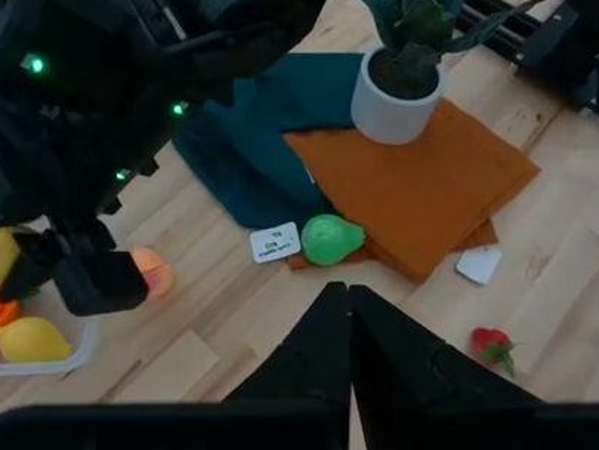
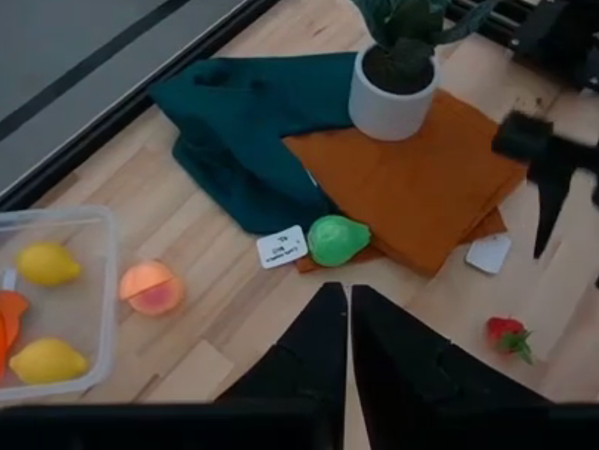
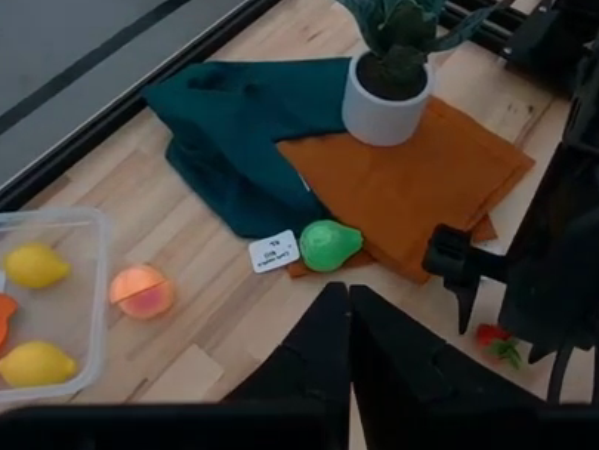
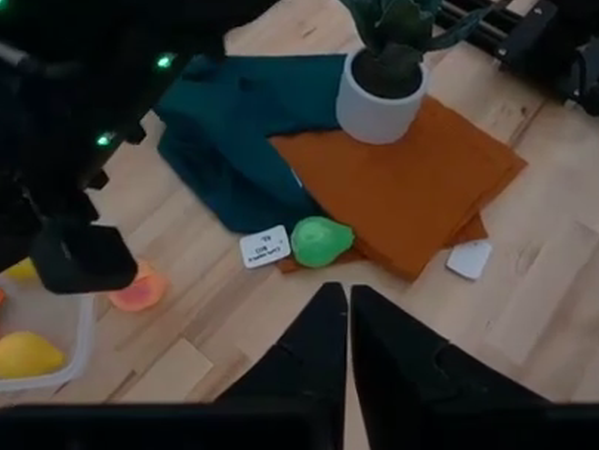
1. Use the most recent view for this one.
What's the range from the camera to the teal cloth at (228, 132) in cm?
Around 51.3 cm
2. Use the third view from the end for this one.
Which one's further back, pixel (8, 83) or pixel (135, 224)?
Pixel (8, 83)
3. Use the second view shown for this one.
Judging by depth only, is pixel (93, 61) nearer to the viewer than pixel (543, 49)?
No
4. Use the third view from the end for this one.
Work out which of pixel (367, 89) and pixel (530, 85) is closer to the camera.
Pixel (367, 89)
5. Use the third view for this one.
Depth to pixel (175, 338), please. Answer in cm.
Around 46.4 cm
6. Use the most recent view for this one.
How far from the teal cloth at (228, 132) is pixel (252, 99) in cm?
Around 7.5 cm
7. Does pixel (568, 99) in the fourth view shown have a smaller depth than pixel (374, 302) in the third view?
No
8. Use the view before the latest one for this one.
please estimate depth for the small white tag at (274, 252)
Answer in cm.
Around 50.3 cm
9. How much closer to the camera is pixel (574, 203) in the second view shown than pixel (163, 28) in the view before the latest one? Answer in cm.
143.2 cm
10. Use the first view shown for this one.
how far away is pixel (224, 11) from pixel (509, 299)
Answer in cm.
Around 40.1 cm
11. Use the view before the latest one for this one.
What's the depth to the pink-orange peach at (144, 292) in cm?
Around 44.0 cm
